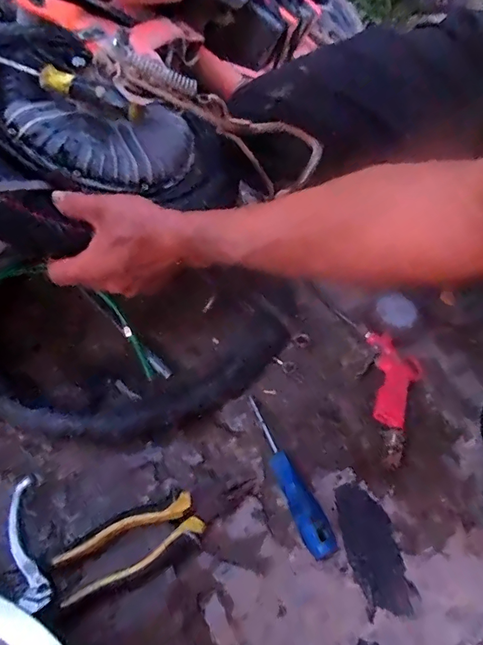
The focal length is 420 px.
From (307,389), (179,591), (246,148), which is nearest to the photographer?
(179,591)

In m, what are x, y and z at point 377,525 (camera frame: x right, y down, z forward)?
(0.134, 0.198, 0.420)

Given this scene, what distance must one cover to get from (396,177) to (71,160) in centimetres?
30.6

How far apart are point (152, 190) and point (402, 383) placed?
36.6 cm

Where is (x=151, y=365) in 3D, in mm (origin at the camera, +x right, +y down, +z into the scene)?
(-107, 50, 507)

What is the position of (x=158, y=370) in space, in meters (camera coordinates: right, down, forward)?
(-0.098, 0.056, 0.505)

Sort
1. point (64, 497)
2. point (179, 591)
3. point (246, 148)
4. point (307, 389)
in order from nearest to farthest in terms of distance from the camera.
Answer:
point (179, 591) → point (64, 497) → point (246, 148) → point (307, 389)

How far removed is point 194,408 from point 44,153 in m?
0.305

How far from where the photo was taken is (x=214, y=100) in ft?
1.345

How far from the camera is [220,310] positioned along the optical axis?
1.777 ft

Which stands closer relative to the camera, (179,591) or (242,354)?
(179,591)

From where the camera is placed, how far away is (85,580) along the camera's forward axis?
1.226ft

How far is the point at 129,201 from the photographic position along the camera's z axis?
37.9cm

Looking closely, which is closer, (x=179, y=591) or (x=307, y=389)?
(x=179, y=591)

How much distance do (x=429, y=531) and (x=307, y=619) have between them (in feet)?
0.481

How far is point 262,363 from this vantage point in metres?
0.526

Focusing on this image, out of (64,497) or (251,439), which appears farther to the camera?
(251,439)

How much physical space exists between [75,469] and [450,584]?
37.3cm

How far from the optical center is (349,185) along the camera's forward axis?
0.305 m

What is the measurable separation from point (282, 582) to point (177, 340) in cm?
27.7

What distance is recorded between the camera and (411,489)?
1.464ft

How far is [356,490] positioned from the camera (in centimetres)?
44.1

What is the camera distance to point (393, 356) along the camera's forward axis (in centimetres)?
52.9
